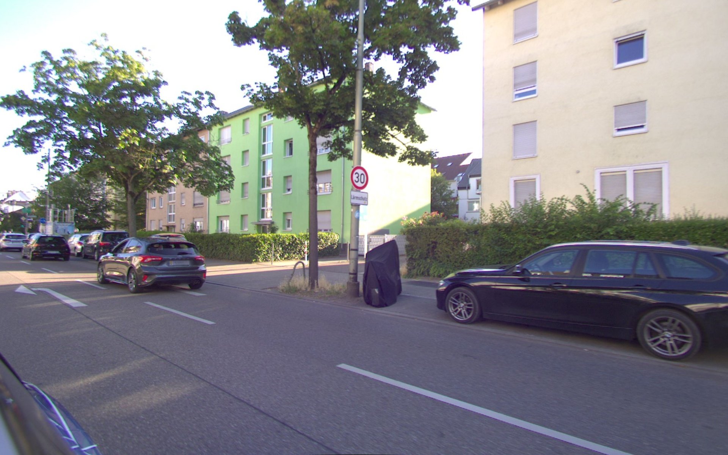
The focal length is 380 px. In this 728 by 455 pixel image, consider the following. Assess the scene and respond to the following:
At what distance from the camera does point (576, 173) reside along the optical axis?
16.0 m

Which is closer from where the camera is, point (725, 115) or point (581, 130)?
point (725, 115)

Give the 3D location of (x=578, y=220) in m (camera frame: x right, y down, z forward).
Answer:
(5.47, -0.14, 9.39)

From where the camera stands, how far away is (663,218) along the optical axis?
845 cm

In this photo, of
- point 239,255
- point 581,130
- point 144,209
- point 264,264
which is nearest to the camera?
point 581,130

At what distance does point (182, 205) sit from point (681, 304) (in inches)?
1697

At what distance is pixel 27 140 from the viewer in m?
16.6

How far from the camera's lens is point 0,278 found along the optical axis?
1175cm

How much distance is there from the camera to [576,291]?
5357 mm

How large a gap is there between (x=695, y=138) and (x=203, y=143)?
2057 cm

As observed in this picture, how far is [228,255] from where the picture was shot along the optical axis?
2056cm

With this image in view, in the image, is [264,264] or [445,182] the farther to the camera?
[445,182]

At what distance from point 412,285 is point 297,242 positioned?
451 inches

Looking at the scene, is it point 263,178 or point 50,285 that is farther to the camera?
point 263,178

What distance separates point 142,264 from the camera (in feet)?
30.1

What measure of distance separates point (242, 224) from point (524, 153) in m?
23.9

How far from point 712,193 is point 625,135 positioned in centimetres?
345

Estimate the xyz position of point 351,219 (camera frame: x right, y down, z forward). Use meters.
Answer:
(-0.44, -0.42, 24.24)

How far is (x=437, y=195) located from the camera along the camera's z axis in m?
49.0

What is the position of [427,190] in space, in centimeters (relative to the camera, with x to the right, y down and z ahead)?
(568, -286, 3120)

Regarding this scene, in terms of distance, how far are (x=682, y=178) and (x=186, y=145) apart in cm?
2129

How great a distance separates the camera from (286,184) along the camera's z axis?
29.2 m

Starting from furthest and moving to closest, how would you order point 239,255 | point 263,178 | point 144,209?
point 144,209
point 263,178
point 239,255
